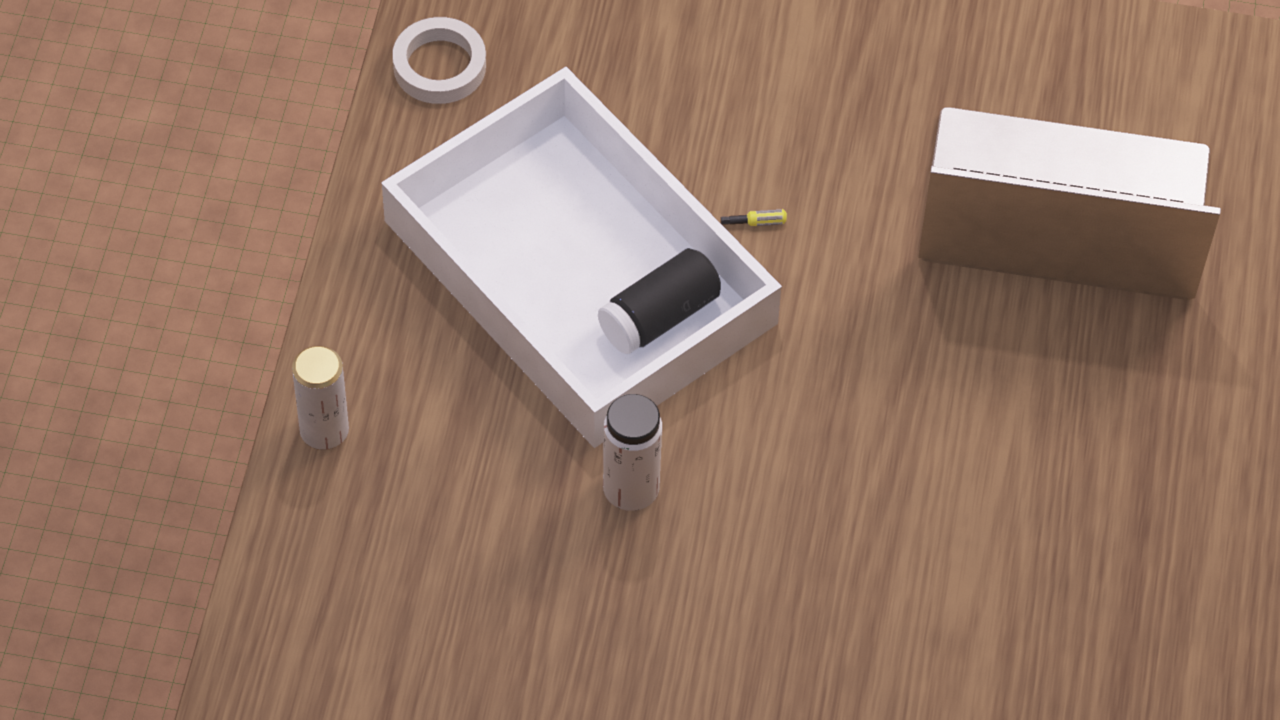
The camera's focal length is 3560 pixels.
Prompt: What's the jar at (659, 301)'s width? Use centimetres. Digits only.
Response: 6

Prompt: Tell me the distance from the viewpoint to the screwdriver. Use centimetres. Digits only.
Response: 400

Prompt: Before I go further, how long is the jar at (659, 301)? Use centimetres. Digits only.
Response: 14

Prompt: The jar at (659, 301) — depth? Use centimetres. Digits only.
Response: 389

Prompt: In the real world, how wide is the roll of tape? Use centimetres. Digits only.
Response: 11

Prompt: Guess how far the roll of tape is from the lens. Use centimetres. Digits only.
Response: 414

